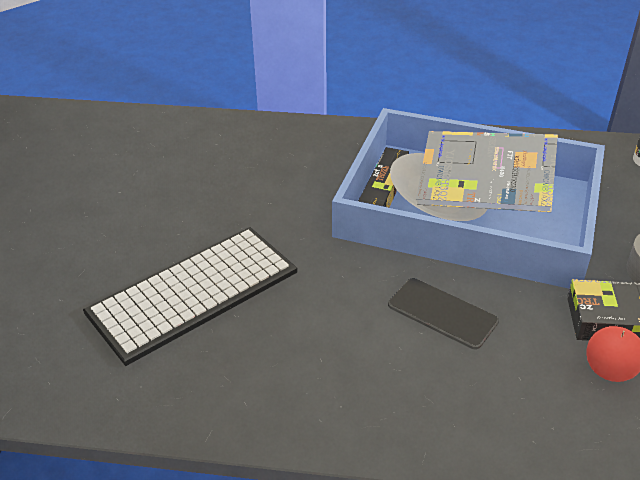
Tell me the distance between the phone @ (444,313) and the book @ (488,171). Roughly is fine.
0.3 meters
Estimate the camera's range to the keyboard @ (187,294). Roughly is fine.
1.2 meters
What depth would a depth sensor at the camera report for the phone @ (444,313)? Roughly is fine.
1.1 meters
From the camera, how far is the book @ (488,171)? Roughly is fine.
1.3 meters
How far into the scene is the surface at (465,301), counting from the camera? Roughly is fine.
1.1 meters
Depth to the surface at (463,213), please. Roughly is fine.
1.3 meters
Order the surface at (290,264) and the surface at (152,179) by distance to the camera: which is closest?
The surface at (290,264)
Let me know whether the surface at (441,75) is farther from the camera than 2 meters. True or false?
True
